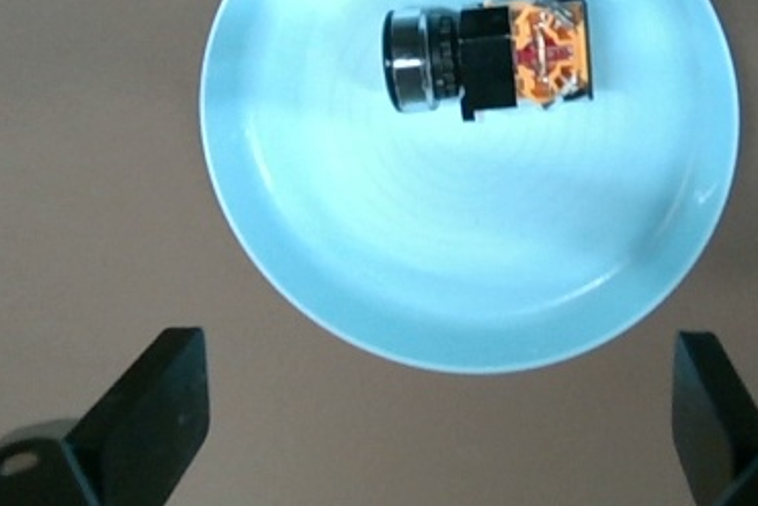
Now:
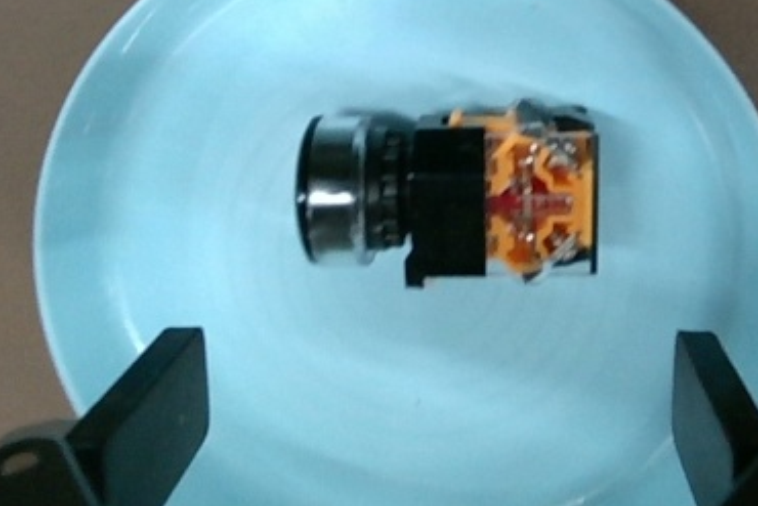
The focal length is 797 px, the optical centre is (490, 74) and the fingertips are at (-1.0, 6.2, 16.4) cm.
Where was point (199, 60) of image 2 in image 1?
out of view
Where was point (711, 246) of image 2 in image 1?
[678, 80]
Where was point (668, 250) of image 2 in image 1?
[647, 84]
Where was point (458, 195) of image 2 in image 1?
[493, 51]
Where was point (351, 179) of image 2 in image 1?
[420, 48]
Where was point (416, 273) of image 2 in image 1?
[469, 110]
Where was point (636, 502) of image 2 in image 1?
[642, 279]
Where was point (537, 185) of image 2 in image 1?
[547, 41]
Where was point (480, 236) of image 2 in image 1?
[511, 79]
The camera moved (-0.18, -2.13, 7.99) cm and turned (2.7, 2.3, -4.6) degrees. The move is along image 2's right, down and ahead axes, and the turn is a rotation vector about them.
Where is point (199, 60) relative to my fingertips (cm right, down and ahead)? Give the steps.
Same point in image 1: out of view, so can't triangulate
Estimated depth ≈ 19.4 cm
Right of the camera = (x − centre x) × depth ÷ focal length = (199 − 490) × 19.4 ÷ 797 = -7.1 cm
Down from the camera = (y − centre y) × depth ÷ focal length = (60 − 74) × 19.4 ÷ 797 = -0.3 cm
From the fingertips = (right, down, depth) − fingertips = (-7.1, -0.3, 19.4) − (-1.0, 6.2, 16.4) = (-6.1, -6.5, 3.0) cm
Between the fingers? no
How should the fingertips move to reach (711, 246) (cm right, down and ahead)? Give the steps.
Same point in image 1: (678, 80)
Lens distortion: small
Corrected for the turn = (678, 80) rotated by (-2.7, -2.3, 4.6) degrees = (642, 131)
Parallax in y = 131 − 246 = -115 px
Pixels from centre = 131 − 74 = 57 px
Depth = (focal length × move down − pixels from centre × move ahead) ÷ parallax = (797 × (-2.13) − 57 × 7.99) ÷ (-115) = (-1697.61 − 455.43) ÷ (-115) = -2153.04 ÷ (-115) = 18.7 cm
Right of the camera = (x − centre x) × depth ÷ focal length = (711 − 490) × 18.7 ÷ 797 = 5.2 cm
Down from the camera = (y − centre y) × depth ÷ focal length = (246 − 74) × 18.7 ÷ 797 = 4.0 cm
From the fingertips = (right, down, depth) − fingertips = (5.2, 4.0, 18.7) − (-1.0, 6.2, 16.4) = (6.2, -2.2, 2.3) cm
Between the fingers? no
